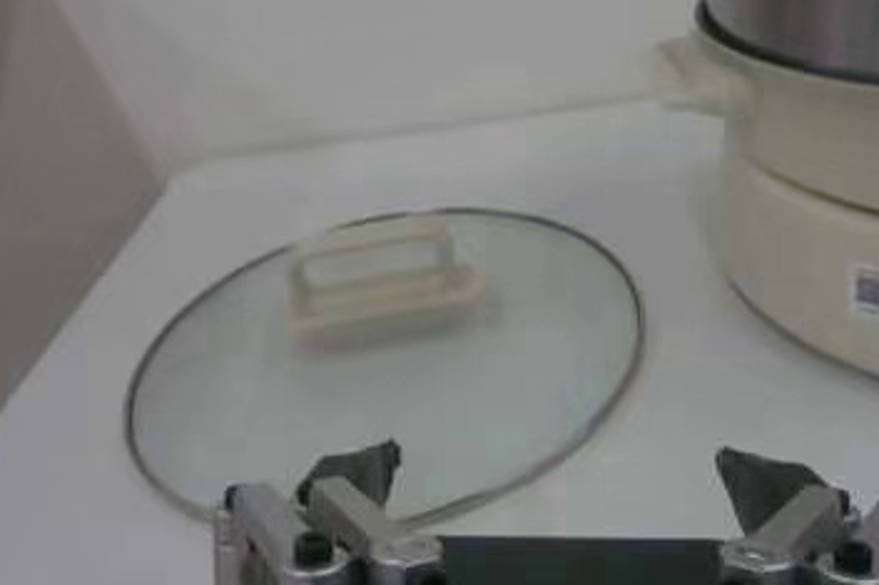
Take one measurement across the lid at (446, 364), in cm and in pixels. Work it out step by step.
Actual size ≈ 27.6 cm
Edge pixels: (140, 364), (636, 364)
Size in pixels = 636 - 140 = 496 px
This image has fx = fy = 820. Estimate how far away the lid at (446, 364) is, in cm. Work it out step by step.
Distance = focal length · actual size / size in pixels = 820 · 27.6 / 496 = 45.6 cm
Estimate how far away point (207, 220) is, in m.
0.614
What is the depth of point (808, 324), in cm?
38.7
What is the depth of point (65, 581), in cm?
34.0
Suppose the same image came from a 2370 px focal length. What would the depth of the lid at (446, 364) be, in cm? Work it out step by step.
Distance = focal length · actual size / size in pixels = 2370 · 27.6 / 496 = 131.9 cm
